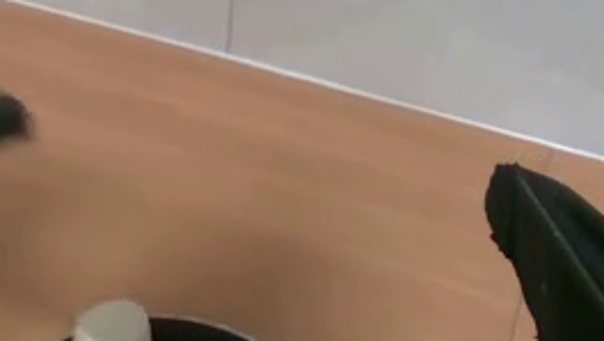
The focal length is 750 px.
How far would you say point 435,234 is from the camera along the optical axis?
664 mm

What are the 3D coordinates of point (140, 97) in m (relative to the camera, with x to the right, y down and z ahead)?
(-0.166, -0.076, 0.759)

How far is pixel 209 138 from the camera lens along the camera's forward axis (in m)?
0.733

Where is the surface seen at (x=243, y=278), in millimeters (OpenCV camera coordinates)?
(-49, 88, 613)

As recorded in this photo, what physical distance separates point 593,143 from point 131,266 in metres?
0.441

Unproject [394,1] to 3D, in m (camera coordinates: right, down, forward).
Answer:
(0.080, -0.153, 0.710)

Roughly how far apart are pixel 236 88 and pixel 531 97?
10.82 inches

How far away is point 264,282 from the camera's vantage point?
61.0 centimetres

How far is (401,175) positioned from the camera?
70.9cm

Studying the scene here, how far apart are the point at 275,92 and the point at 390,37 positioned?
0.395 ft

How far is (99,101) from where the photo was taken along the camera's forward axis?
75.6cm

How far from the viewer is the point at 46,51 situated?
796mm

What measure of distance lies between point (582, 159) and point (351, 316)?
11.69 inches

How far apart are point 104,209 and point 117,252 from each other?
0.180 feet

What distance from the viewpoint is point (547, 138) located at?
760 millimetres

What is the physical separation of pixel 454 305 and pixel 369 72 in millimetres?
262

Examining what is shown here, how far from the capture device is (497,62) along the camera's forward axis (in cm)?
72.2

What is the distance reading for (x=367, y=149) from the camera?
0.726 meters
